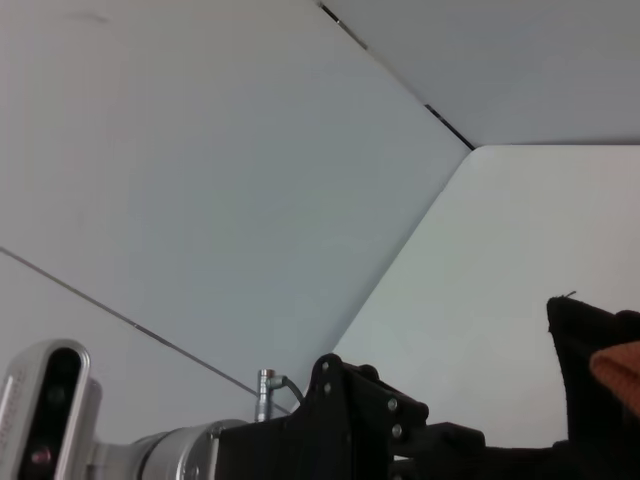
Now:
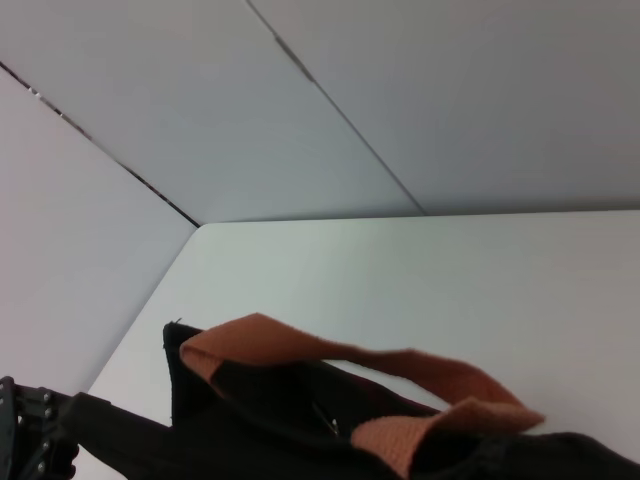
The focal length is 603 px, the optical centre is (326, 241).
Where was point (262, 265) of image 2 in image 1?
[567, 201]
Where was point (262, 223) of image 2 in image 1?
[564, 147]
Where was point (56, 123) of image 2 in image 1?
[333, 31]
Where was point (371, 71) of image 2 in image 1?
out of view
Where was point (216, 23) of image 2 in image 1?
out of view
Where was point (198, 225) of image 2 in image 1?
[473, 147]
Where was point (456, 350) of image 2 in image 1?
out of view
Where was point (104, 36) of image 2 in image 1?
out of view
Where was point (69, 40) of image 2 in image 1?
out of view
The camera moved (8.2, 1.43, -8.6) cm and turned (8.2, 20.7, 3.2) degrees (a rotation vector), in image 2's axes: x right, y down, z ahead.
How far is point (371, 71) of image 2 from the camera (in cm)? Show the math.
In image 1: out of view, so can't triangulate
Estimated depth ≈ 44.0 cm
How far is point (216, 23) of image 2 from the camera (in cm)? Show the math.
In image 1: out of view, so can't triangulate
Estimated depth ≈ 47.4 cm
